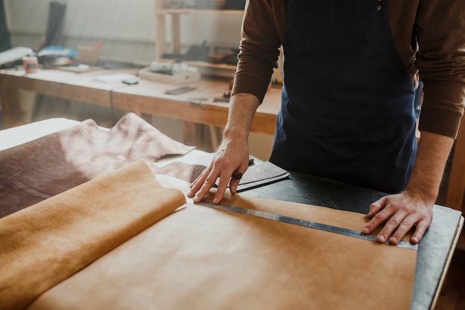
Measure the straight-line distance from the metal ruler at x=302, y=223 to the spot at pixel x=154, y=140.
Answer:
Around 67 centimeters
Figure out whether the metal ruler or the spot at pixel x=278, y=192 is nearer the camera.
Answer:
The metal ruler
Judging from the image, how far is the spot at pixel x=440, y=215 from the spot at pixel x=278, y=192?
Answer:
Around 42 centimeters
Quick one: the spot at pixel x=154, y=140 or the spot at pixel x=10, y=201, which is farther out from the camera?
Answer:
The spot at pixel x=154, y=140
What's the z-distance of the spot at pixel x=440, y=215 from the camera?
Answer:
Around 150 centimeters
